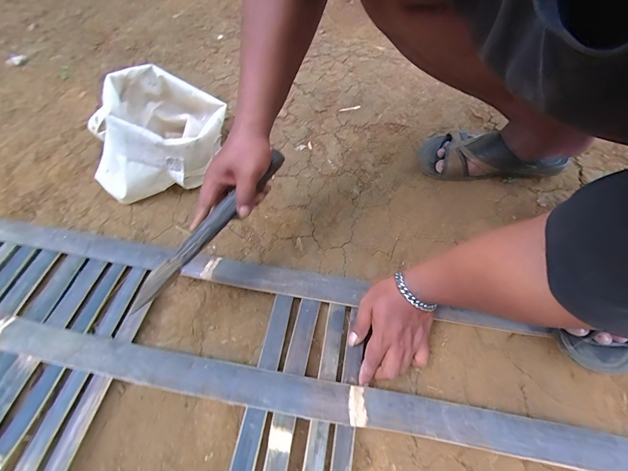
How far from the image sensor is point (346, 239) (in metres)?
0.526

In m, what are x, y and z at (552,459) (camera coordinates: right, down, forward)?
(0.274, 0.256, 0.344)

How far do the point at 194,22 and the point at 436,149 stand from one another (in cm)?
83.3

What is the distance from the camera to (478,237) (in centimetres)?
30.8

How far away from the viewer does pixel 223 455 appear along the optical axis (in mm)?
390

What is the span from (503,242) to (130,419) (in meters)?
0.504

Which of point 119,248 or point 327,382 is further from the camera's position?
point 119,248

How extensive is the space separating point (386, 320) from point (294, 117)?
1.615 ft

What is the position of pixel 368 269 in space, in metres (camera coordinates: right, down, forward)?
(0.091, 0.056, 0.499)

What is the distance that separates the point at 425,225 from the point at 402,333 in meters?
0.216

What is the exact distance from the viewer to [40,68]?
2.656 ft

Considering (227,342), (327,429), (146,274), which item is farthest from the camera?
(146,274)

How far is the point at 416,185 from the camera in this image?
1.887ft

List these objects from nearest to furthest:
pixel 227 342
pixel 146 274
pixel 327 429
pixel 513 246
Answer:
pixel 513 246 → pixel 327 429 → pixel 227 342 → pixel 146 274

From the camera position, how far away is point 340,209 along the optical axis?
55.3 cm

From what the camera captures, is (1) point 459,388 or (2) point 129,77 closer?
(1) point 459,388

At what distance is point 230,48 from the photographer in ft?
2.694

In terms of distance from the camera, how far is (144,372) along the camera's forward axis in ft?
1.325

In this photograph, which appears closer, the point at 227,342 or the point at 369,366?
the point at 369,366

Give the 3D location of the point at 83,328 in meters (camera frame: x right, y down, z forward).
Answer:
(-0.345, 0.140, 0.449)

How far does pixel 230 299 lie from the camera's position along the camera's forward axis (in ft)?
1.617

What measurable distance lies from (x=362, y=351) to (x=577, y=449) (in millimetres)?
262

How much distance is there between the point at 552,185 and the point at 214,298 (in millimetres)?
645
